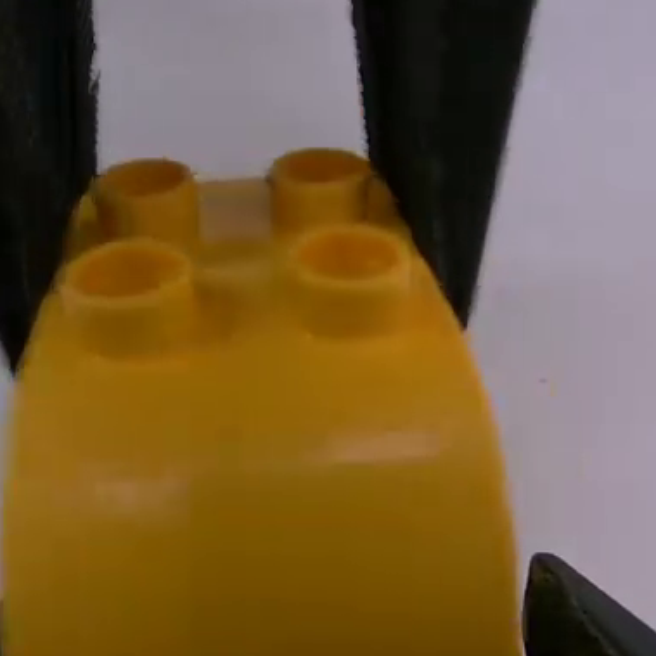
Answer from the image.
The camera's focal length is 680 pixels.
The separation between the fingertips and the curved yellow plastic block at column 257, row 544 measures 5.4 cm.
